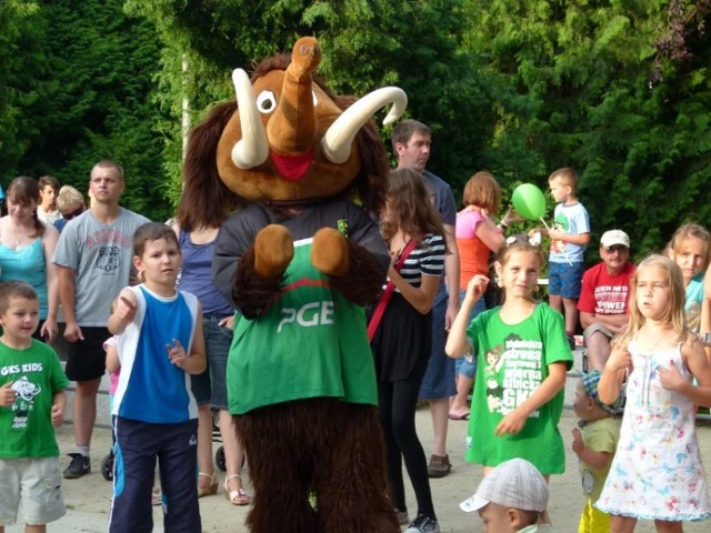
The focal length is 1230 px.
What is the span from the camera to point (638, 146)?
54.4 feet

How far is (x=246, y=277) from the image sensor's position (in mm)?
4629

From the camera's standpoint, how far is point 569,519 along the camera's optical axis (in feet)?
21.5

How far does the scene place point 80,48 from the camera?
22.3 m

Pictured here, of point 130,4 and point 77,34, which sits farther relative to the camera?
point 77,34

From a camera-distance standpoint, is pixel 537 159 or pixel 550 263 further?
pixel 537 159

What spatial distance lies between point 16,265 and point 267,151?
376 centimetres

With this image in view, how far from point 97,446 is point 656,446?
4.49 m

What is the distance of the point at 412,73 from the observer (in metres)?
14.8

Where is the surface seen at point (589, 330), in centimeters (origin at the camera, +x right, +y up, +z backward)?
(164, -45, -862)

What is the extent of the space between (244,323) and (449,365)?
2.82 metres

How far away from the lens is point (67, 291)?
299 inches

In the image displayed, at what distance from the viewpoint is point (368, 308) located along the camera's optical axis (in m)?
6.14

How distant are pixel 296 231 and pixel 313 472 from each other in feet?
3.20

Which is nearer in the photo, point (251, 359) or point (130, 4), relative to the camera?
point (251, 359)

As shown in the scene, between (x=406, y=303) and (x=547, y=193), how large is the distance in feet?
34.3

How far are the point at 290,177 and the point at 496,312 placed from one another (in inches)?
50.8

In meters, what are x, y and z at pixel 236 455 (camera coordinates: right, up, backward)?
(-0.66, -1.05, -6.79)

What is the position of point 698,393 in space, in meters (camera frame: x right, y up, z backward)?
(1.41, -0.52, -5.08)

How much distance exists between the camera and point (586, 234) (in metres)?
10.8

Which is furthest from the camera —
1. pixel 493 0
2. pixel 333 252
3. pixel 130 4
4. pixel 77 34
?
pixel 77 34

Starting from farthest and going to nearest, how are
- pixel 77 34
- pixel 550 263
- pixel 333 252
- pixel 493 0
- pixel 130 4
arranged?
pixel 77 34
pixel 493 0
pixel 130 4
pixel 550 263
pixel 333 252

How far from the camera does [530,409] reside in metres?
5.29
